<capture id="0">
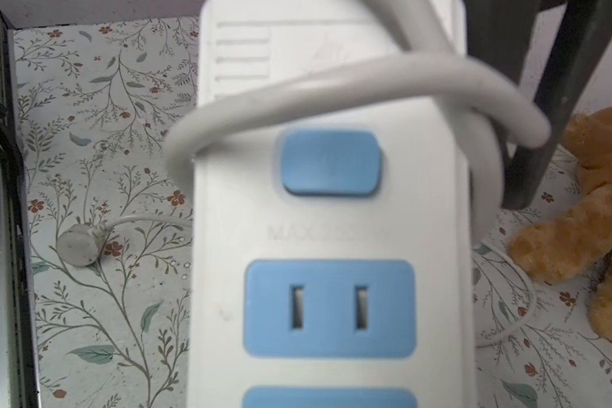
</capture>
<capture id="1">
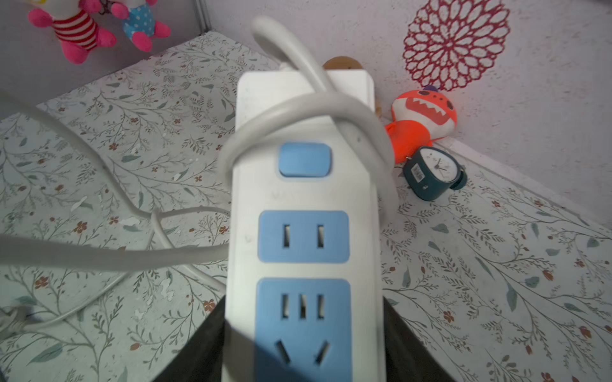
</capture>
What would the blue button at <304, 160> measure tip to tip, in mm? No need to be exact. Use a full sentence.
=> The longest visible dimension of the blue button at <304, 160> is 20 mm.
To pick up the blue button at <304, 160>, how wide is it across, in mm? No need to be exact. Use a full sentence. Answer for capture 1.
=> The breadth of the blue button at <304, 160> is about 12 mm.
